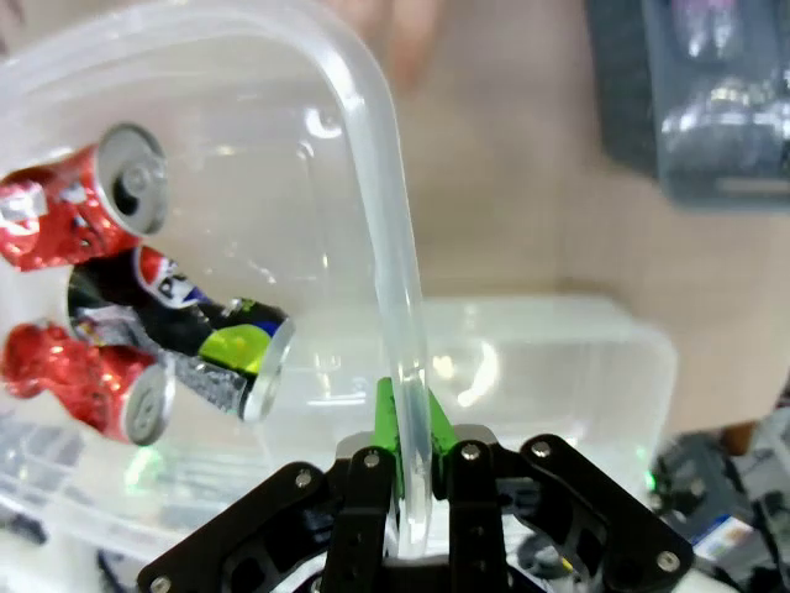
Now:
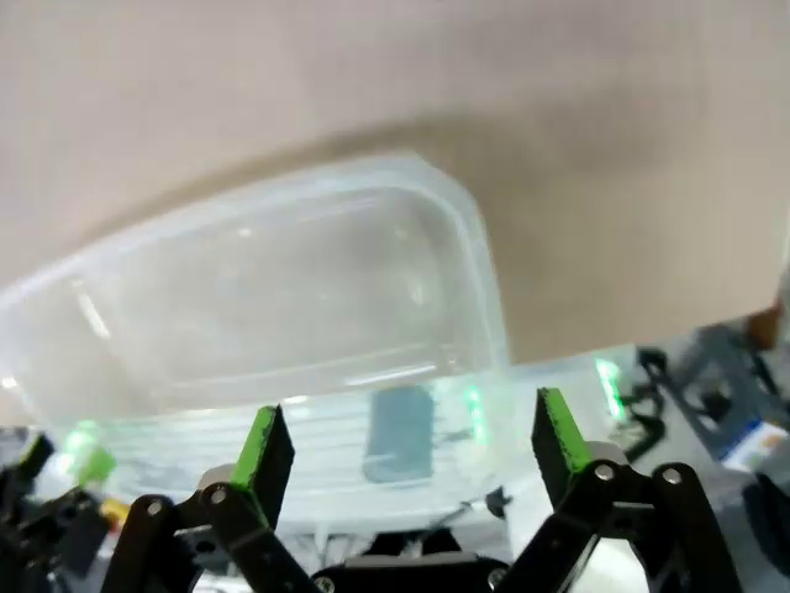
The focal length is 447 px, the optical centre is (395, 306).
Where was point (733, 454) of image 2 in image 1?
[702, 542]
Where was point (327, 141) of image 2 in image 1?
[557, 285]
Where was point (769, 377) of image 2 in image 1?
[738, 479]
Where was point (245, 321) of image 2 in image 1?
[445, 392]
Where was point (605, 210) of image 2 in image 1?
[691, 351]
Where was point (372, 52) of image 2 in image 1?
[601, 237]
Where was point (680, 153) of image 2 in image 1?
[737, 321]
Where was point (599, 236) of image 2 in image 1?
[683, 366]
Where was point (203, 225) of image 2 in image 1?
[446, 318]
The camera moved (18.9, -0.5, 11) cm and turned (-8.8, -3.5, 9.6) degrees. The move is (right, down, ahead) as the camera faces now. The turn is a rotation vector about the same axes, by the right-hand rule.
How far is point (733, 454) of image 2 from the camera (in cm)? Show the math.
Match in image 1: (702, 542)
Lens distortion: too large to triangulate
Depth ~ 102.0 cm
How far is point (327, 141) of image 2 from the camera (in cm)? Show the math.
Match in image 1: (557, 285)
Lens distortion: too large to triangulate
Depth ~ 23.8 cm
